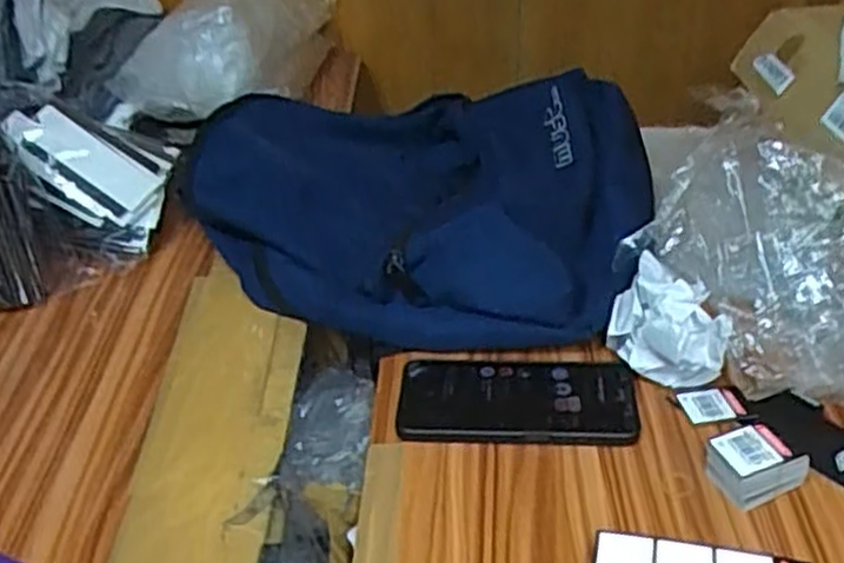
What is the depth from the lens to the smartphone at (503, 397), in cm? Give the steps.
Edges: (397, 400), (636, 403)
Real size parallel to the image plane ~ 17.5 cm
Size in the image = sqrt((636 - 397)**2 + (403 - 400)**2) = 239 px
Focal length ~ 840 px
Distance from the camera = focal length * real size / size in the image = 840 * 17.5 / 239 = 61.5 cm
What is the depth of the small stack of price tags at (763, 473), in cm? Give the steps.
Edges: (726, 498), (808, 457)
Real size parallel to the image plane ~ 5.9 cm
Size in the image = sqrt((808 - 726)**2 + (498 - 457)**2) = 92 px
Distance from the camera = focal length * real size / size in the image = 840 * 5.9 / 92 = 53.9 cm
